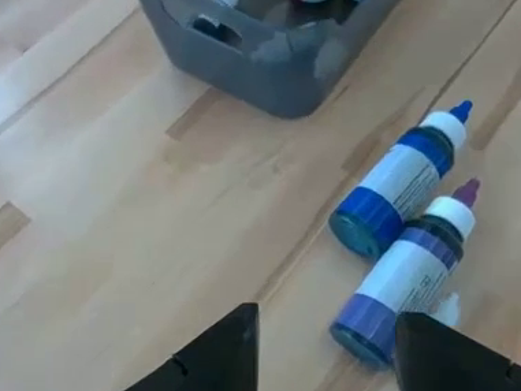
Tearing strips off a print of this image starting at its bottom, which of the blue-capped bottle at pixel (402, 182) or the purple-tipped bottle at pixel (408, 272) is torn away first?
The purple-tipped bottle
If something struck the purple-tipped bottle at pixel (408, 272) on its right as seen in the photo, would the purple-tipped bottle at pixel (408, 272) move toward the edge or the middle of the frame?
The middle
